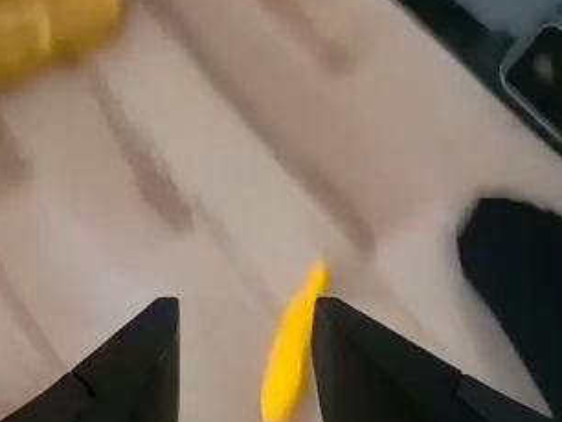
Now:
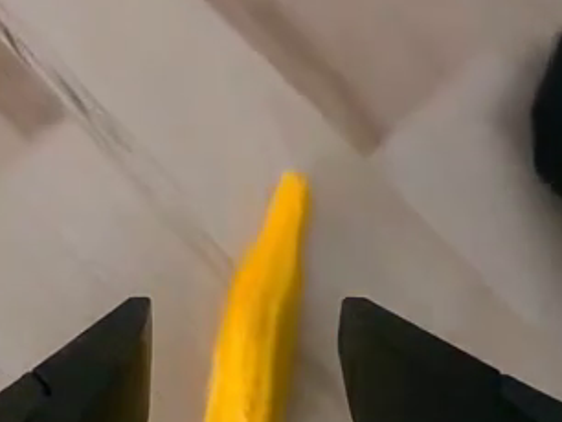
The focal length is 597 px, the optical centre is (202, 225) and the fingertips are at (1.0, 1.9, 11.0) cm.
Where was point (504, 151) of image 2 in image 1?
[445, 261]
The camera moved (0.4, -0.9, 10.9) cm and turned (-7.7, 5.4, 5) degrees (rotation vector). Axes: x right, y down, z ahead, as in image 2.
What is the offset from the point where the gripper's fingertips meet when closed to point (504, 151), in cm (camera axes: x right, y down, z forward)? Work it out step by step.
Match in image 1: (445, 261)
Lens distortion: small
With the camera's turn undone = (445, 261) rotated by (7.7, -5.4, -5) degrees = (381, 163)
Shift in x = 381 − 504 = -123 px
Pixels from centre = 381 − 202 = 179 px
Depth = (focal length × move right − pixels from centre × move ahead) ÷ shift = (597 × 0.4 − 179 × 10.9) ÷ (-123) = (238.8 − 1951.1) ÷ (-123) = -1712.3 ÷ (-123) = 13.9 cm
Right of the camera = (x − centre x) × depth ÷ focal length = (504 − 202) × 13.9 ÷ 597 = 7.0 cm
Down from the camera = (y − centre y) × depth ÷ focal length = (151 − 225) × 13.9 ÷ 597 = -1.7 cm
From the fingertips = (right, down, depth) − fingertips = (7.0, -1.7, 13.9) − (1.0, 1.9, 11.0) = (6.0, -3.6, 2.9) cm
Between the fingers? no
